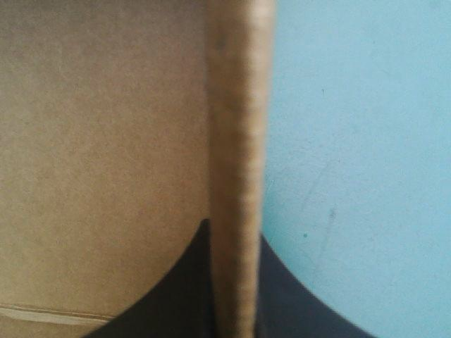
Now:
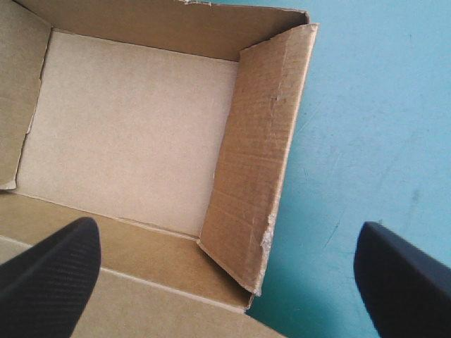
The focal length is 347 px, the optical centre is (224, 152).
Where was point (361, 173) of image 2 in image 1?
[290, 196]
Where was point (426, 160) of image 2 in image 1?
[339, 184]
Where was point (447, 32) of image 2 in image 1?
[350, 88]
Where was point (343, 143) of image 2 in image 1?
[275, 172]
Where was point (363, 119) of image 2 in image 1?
[290, 154]
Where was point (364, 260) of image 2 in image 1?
on the gripper
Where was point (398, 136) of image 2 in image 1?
[317, 166]
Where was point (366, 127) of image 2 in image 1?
[292, 160]
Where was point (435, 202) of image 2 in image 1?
[347, 218]
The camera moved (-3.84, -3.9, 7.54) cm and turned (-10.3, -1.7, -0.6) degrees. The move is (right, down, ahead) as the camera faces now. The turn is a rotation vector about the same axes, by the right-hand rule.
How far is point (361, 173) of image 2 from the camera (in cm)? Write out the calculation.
Same point in image 1: (290, 196)
Lens distortion: small
With the camera's turn undone = (290, 196) rotated by (10.3, 1.7, 0.6) degrees = (300, 134)
Disparity in x = 300 - 361 = -61 px
Pixels from centre = 300 - 224 = 76 px
Depth = (focal length · move right - pixels from centre · move ahead) / disparity = (347 · (-3.84) - 76 · 7.54) / (-61) = (-1332.48 - 573.04) / (-61) = -1905.52 / (-61) = 31.2 cm
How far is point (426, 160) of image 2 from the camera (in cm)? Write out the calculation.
Same point in image 1: (339, 184)
Lens distortion: small
With the camera's turn undone = (339, 184) rotated by (10.3, 1.7, 0.6) degrees = (350, 123)
Disparity in x = 350 - 426 = -76 px
Pixels from centre = 350 - 224 = 126 px
Depth = (focal length · move right - pixels from centre · move ahead) / disparity = (347 · (-3.84) - 126 · 7.54) / (-76) = (-1332.48 - 950.04) / (-76) = -2282.52 / (-76) = 30.0 cm
